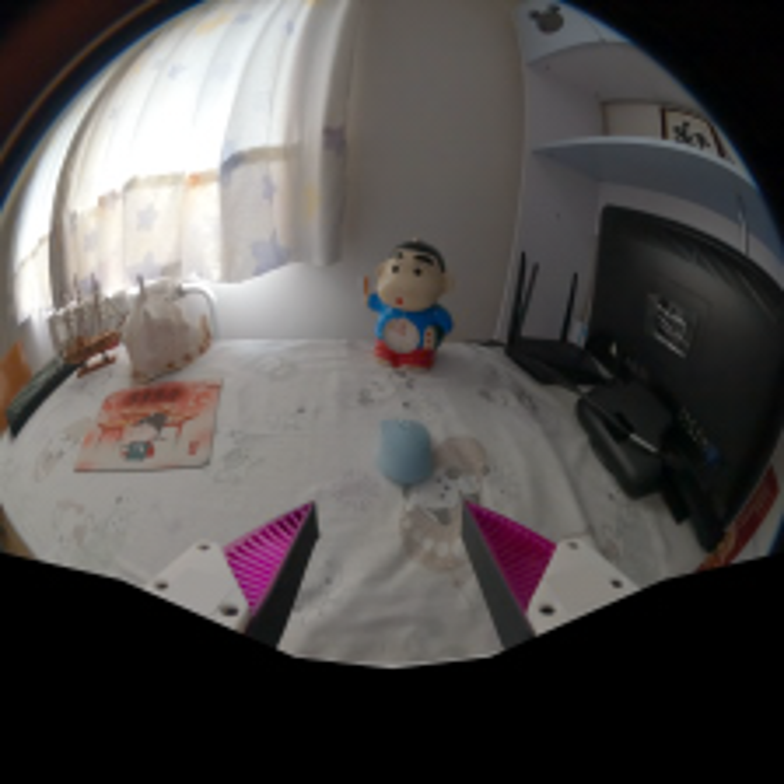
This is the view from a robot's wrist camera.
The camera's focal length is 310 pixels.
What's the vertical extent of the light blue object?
3.6 cm.
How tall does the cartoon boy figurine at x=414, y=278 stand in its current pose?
20.2 cm.
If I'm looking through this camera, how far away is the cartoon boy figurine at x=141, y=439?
31.8 cm.
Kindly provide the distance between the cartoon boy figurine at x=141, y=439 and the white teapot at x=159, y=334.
20.6 cm.
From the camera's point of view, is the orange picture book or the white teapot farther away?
The white teapot.
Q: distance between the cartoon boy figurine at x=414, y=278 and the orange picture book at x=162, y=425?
43.8 cm.
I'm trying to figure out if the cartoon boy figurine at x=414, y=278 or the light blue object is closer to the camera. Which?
The light blue object.
